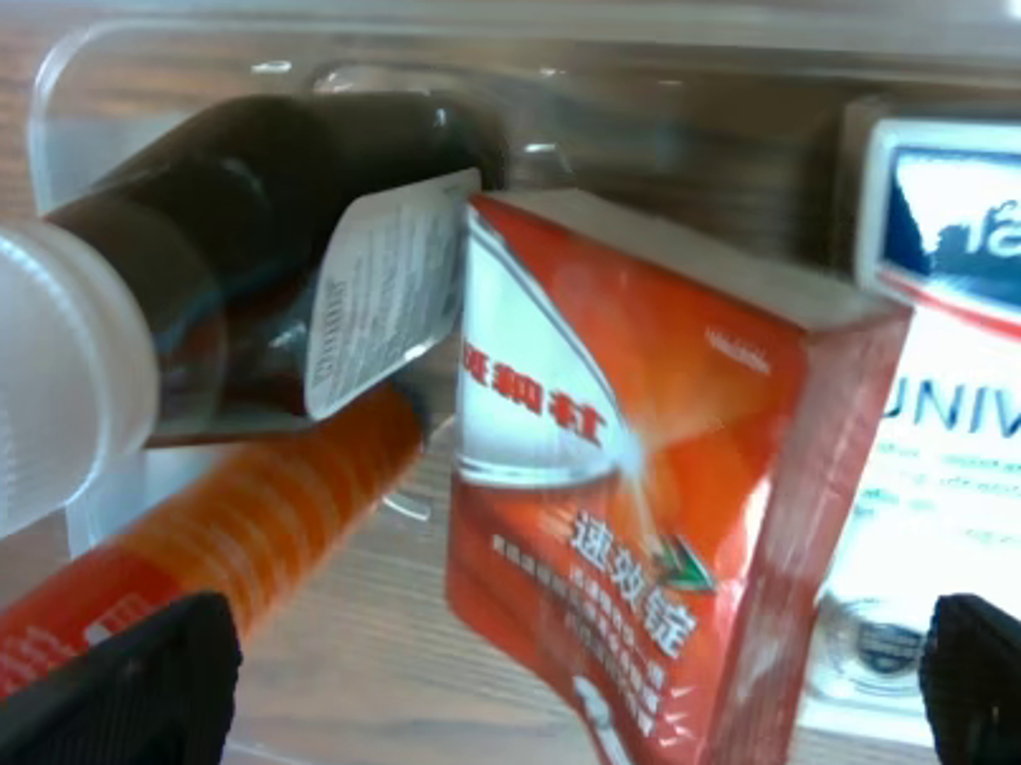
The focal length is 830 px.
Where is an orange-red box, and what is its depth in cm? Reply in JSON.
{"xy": [672, 381], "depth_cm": 11.7}
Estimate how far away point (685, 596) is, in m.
0.12
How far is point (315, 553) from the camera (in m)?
0.15
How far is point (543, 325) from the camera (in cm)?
12.9
